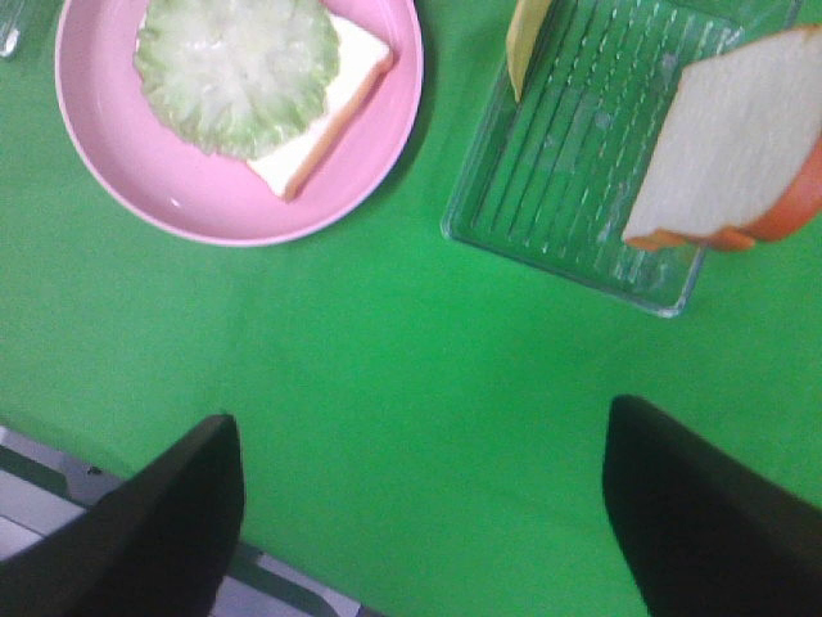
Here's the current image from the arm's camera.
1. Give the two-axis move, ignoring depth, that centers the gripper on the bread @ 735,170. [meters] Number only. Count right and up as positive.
0.147, 0.017
